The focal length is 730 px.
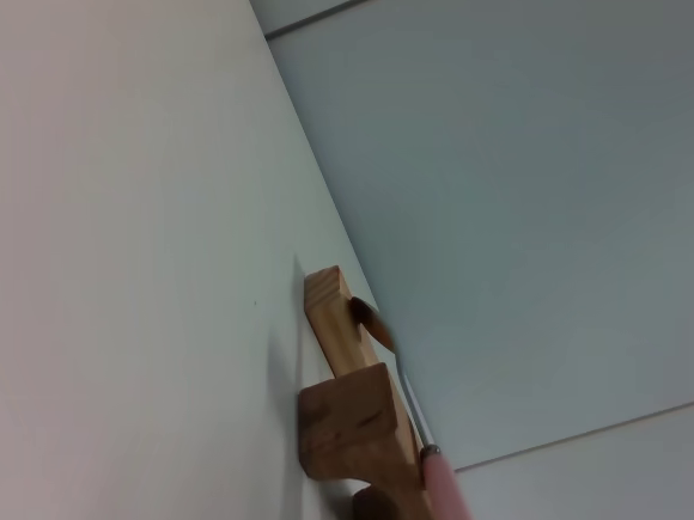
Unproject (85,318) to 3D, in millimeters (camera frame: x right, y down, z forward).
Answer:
(-44, 10, 123)

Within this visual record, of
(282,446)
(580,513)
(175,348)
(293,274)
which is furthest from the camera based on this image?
(580,513)

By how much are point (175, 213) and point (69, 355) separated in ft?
0.25

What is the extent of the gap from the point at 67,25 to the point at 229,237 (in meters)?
0.08

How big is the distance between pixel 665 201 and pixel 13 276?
0.56 m

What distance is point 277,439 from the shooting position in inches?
7.83

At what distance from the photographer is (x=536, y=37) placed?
0.54m

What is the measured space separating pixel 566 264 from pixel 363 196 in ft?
0.58

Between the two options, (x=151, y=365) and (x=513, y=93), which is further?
(x=513, y=93)

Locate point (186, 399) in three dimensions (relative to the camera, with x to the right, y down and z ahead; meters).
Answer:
(-0.033, 0.029, 0.150)

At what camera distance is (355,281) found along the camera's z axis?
1.754ft

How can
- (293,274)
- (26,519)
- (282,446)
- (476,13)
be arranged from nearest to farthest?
(26,519) < (282,446) < (293,274) < (476,13)

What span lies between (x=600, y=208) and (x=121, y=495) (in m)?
0.53

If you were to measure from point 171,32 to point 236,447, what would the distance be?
0.15m

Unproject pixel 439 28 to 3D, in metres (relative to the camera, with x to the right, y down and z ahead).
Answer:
(0.068, -0.171, 0.539)

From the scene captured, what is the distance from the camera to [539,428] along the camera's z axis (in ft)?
2.13

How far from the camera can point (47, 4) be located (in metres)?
0.16

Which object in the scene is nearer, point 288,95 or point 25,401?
point 25,401

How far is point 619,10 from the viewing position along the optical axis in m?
0.53

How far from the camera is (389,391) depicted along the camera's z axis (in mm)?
218

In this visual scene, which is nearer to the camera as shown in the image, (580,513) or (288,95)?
(288,95)

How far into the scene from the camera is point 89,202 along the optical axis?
141 mm

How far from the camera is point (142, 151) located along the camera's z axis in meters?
0.18
